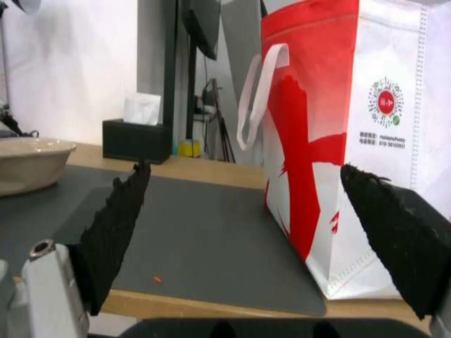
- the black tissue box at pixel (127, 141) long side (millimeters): 229
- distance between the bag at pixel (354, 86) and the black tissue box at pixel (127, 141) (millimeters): 688
